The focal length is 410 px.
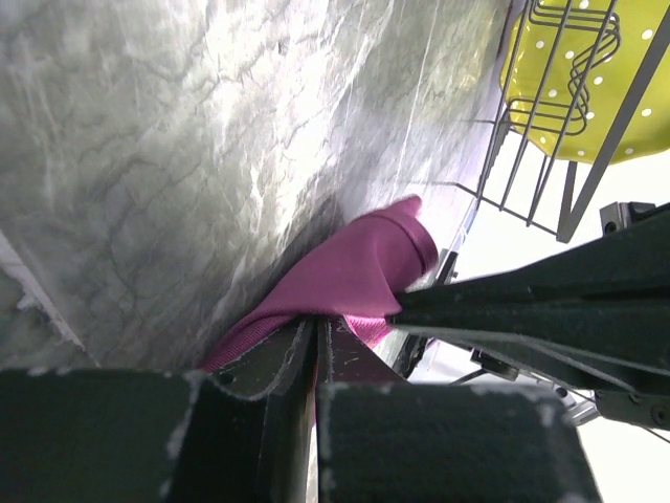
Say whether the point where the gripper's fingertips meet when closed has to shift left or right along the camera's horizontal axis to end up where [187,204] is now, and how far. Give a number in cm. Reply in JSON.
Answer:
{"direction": "left", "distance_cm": 2.5}

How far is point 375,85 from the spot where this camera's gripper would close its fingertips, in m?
0.084

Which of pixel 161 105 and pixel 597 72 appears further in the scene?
pixel 597 72

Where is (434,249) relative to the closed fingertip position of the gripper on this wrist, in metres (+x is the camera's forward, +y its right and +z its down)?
(0.001, 0.043, -0.019)

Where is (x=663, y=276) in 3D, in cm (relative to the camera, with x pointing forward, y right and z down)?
(9.5, 7.7, 0.5)

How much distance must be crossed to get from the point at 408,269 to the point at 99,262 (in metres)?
0.098

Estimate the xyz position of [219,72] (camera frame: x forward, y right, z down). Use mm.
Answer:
(81, -23, -36)

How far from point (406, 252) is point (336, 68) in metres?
0.063

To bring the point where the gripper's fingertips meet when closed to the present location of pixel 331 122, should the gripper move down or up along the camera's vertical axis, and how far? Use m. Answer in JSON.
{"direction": "up", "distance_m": 0.060}

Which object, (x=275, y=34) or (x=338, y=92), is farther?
(x=338, y=92)

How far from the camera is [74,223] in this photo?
2.52 inches

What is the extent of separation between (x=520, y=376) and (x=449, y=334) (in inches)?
16.87

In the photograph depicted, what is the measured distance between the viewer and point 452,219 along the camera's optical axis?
1.664 feet

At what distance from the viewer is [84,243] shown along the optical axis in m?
0.067

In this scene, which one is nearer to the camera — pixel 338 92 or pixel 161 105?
pixel 161 105

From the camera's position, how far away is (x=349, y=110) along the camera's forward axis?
0.140 meters

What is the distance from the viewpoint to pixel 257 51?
8.9 centimetres

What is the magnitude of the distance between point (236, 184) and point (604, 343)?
9.8cm

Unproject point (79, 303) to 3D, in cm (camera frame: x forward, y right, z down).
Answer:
(7.0, -4.4, 0.8)

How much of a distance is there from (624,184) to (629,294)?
2.111ft

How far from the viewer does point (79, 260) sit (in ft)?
0.220

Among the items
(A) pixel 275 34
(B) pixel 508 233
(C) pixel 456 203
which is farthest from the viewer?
(B) pixel 508 233

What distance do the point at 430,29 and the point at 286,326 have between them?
0.159 m

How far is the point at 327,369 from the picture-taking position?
82 mm

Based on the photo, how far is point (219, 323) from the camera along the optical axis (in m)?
0.111

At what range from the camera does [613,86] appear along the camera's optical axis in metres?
0.378

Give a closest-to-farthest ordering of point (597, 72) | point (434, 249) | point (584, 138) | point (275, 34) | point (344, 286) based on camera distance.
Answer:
point (275, 34), point (344, 286), point (434, 249), point (597, 72), point (584, 138)
